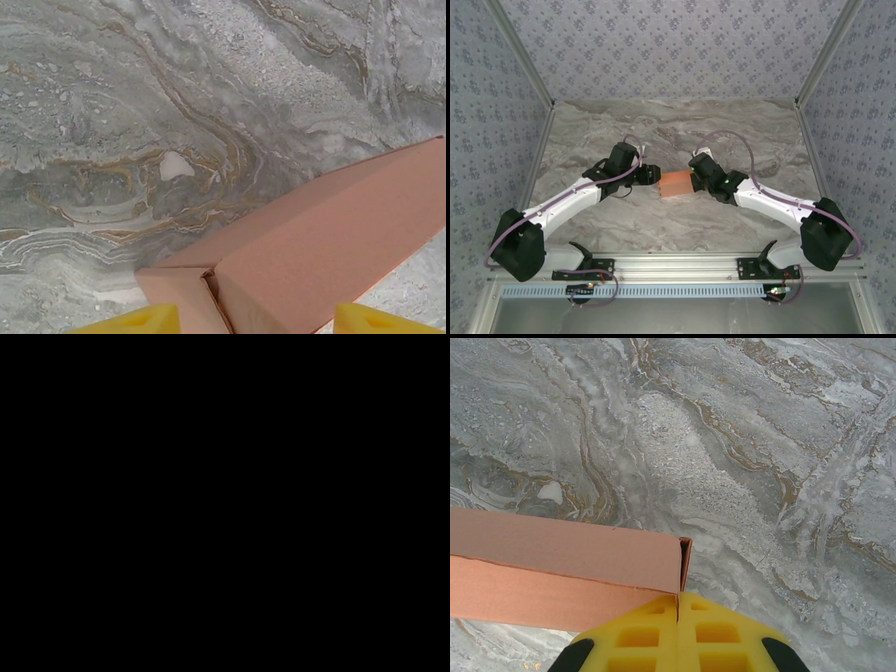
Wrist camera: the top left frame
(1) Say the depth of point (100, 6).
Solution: 23.1 cm
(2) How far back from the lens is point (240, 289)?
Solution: 11.6 cm
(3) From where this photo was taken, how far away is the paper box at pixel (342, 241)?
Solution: 13.1 cm
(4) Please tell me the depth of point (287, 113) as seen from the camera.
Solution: 27.7 cm
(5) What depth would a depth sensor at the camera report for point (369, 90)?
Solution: 32.3 cm
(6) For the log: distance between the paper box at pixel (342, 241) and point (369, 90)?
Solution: 23.2 cm
